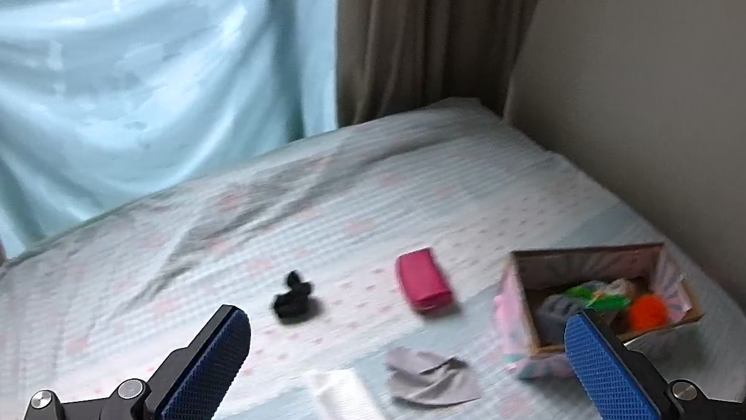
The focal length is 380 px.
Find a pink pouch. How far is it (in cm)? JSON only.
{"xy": [424, 283], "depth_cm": 58.0}
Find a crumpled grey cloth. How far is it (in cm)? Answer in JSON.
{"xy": [432, 378], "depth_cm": 49.3}
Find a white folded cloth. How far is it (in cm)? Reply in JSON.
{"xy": [348, 404], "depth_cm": 45.4}
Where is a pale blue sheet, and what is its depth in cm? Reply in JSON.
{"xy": [121, 86], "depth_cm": 69.4}
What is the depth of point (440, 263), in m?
0.654
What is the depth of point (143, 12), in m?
0.631
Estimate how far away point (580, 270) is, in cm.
58.0
